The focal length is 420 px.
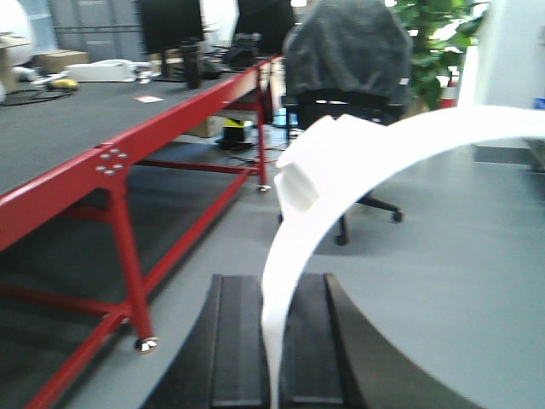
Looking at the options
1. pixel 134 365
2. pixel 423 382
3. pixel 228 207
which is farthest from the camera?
pixel 228 207

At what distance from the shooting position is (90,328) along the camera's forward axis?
1.730 meters

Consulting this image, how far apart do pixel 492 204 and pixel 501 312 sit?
3.086 ft

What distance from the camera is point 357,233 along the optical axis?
223.7 centimetres

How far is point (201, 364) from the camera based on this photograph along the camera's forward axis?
0.079 metres

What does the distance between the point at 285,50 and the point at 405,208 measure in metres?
1.117

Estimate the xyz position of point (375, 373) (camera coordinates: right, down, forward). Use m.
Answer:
(0.017, 0.030, 0.070)

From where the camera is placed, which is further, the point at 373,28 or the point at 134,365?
the point at 373,28

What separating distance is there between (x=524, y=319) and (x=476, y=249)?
1.554ft

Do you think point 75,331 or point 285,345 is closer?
point 285,345

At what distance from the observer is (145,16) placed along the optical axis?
1.797 metres

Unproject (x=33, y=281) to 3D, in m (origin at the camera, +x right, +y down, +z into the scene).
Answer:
(-1.143, 0.436, 2.033)

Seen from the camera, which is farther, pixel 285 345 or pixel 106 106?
pixel 106 106

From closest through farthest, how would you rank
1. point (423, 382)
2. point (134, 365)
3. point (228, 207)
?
point (423, 382)
point (134, 365)
point (228, 207)

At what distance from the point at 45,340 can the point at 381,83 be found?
1.934 metres

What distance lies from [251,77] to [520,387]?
1822 mm

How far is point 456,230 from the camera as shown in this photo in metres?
2.199

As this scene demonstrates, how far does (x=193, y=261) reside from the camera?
2086 mm

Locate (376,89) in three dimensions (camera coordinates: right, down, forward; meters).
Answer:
(0.544, -0.532, 2.215)

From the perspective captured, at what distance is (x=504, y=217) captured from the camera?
2294 millimetres

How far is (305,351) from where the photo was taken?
84mm

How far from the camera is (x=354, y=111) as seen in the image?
228.9 cm

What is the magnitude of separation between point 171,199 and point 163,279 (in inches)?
33.81
